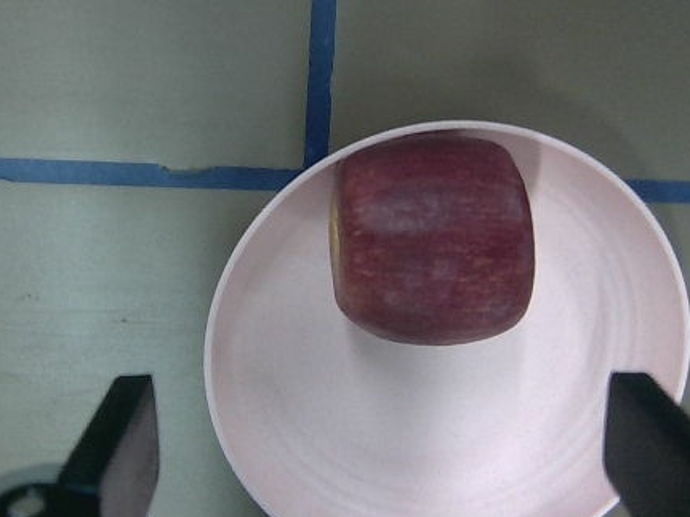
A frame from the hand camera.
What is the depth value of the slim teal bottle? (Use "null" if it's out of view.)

null

